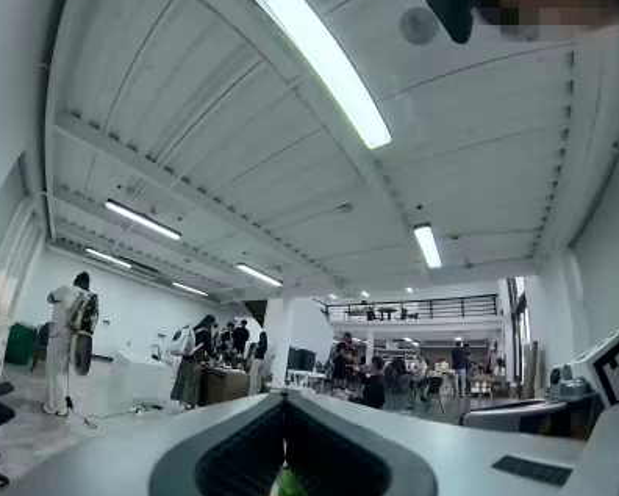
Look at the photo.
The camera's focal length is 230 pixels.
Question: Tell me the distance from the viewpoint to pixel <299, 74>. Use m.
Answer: 1.369 m

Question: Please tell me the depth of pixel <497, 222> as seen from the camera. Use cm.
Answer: 278.1 cm

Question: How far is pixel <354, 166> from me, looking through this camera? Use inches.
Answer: 91.5 in

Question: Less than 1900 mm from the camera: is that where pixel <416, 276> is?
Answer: no

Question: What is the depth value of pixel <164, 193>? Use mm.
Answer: 2842 mm

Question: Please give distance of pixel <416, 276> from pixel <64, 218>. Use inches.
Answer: 279.3 in

